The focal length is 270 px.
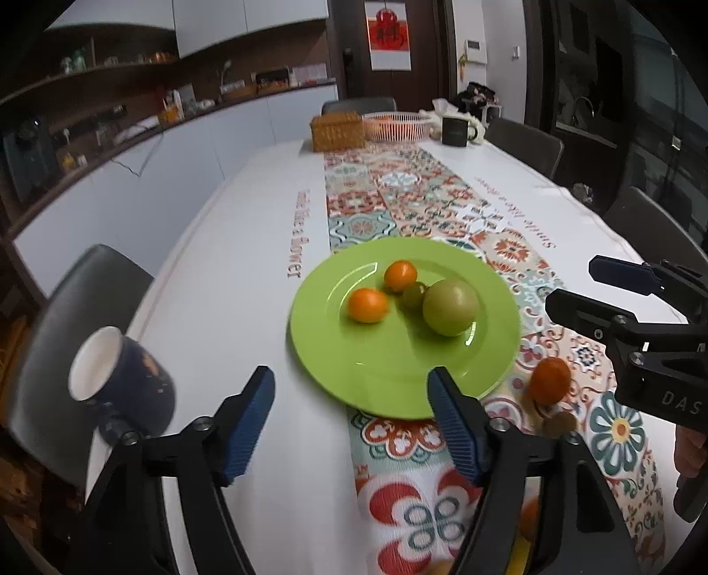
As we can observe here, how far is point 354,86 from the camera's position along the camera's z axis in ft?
5.571

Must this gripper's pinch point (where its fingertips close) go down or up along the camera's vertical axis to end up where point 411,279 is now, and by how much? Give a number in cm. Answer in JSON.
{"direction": "up", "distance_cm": 5.6}

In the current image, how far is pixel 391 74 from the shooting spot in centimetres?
163.3

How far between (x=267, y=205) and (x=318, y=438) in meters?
0.443

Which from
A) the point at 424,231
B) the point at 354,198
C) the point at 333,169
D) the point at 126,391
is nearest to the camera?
the point at 126,391

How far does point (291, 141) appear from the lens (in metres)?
0.936

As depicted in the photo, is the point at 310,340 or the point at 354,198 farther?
the point at 354,198

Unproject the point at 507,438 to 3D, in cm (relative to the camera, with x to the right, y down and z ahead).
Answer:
(4.7, 4.2, 6.5)

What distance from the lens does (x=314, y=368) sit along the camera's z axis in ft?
0.689

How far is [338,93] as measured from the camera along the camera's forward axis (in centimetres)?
144.2

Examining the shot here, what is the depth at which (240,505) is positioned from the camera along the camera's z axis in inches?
5.87

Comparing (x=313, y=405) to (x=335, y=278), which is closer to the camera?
(x=313, y=405)

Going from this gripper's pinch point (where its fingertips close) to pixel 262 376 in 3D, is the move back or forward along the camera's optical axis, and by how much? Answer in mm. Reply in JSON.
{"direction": "back", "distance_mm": 24}

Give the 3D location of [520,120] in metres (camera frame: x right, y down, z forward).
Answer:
(1.190, -1.268, 1.321)

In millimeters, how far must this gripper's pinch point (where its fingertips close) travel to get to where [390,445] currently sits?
92

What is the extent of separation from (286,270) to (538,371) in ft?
0.974

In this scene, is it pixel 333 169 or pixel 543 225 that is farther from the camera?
pixel 333 169

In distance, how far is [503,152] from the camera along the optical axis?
69.5 cm

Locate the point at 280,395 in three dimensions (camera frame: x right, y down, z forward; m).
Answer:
(-0.060, 0.081, 0.217)

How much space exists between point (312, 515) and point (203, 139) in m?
1.879

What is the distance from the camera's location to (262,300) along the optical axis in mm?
302

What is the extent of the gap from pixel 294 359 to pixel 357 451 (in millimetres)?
102

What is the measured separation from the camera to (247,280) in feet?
1.087

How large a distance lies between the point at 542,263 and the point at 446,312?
0.713 feet

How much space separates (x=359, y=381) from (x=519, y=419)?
138 mm

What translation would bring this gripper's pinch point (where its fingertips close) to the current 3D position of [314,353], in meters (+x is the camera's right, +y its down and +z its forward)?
(-0.030, 0.009, 0.092)

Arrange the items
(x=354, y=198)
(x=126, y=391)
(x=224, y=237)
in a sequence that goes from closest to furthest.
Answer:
(x=126, y=391)
(x=224, y=237)
(x=354, y=198)
